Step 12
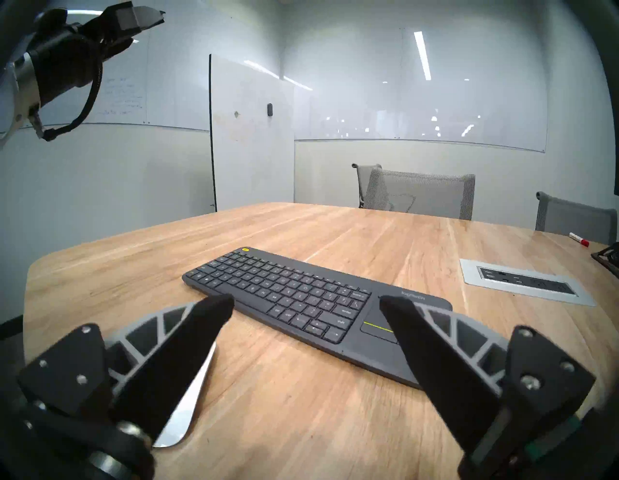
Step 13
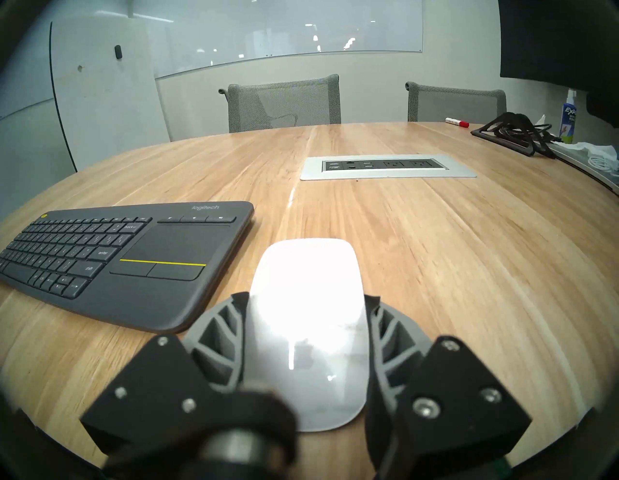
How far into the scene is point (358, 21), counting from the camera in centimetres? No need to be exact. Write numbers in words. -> one hundred eighty-four centimetres
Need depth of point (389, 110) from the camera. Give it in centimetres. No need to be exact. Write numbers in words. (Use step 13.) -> two hundred twenty-five centimetres
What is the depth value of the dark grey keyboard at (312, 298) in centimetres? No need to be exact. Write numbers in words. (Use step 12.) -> twenty-eight centimetres
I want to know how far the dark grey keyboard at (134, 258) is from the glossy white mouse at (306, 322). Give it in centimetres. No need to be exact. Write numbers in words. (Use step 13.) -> fifteen centimetres
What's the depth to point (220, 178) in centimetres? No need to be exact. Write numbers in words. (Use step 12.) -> two hundred three centimetres
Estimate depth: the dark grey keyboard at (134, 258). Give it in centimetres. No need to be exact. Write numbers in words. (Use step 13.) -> sixteen centimetres
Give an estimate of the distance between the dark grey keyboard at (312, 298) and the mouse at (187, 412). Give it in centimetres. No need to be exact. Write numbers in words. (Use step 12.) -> seventeen centimetres
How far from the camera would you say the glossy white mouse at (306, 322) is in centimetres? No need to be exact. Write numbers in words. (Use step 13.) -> ten centimetres
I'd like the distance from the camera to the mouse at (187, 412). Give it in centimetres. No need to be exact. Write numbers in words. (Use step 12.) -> fourteen centimetres
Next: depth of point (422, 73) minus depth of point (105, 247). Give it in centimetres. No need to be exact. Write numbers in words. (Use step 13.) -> one hundred eighty-four centimetres
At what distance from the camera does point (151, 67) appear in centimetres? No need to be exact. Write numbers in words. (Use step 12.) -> one hundred fifty-three centimetres
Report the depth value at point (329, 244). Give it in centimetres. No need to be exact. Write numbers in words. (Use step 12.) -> fifty-three centimetres
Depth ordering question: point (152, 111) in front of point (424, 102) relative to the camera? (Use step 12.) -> yes
